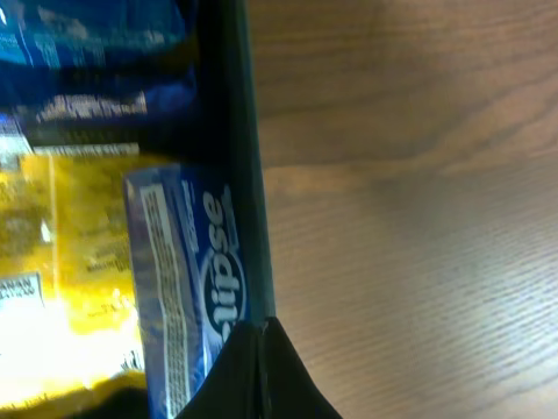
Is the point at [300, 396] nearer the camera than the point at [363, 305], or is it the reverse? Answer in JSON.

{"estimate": "point at [300, 396]"}

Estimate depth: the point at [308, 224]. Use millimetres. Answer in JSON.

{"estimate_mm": 207}

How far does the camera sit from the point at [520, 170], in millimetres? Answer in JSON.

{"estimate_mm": 264}

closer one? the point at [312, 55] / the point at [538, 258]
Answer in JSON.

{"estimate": "point at [312, 55]"}

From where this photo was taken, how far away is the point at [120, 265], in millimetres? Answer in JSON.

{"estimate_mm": 121}

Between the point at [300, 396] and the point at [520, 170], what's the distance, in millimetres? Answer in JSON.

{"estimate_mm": 264}

